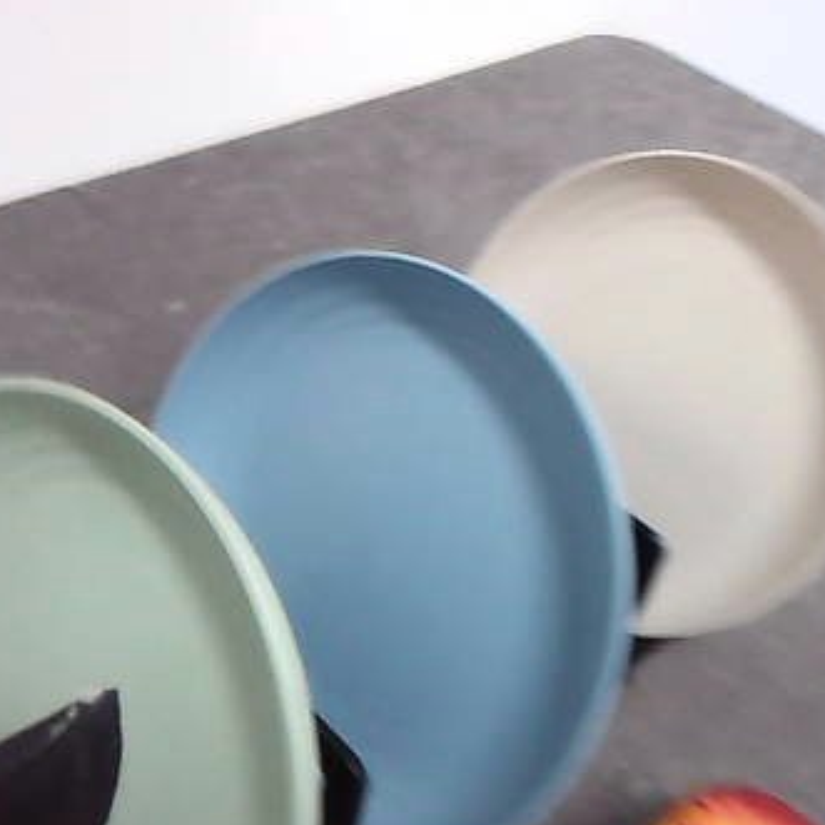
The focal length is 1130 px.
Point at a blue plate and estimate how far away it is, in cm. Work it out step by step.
Position in the image: (402, 449)
Edge pixels: (303, 263), (547, 809)
Span in pixels = √((547 - 303)² + (809 - 263)²) = 598 px
Real span ≈ 19.8 cm
Distance = focal length × real span / span in pixels = 1130 × 19.8 / 598 = 37.4 cm
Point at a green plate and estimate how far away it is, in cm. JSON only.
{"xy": [26, 557], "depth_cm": 34.1}
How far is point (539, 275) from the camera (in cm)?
51.0
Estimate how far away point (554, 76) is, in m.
0.947
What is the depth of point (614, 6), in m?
1.039
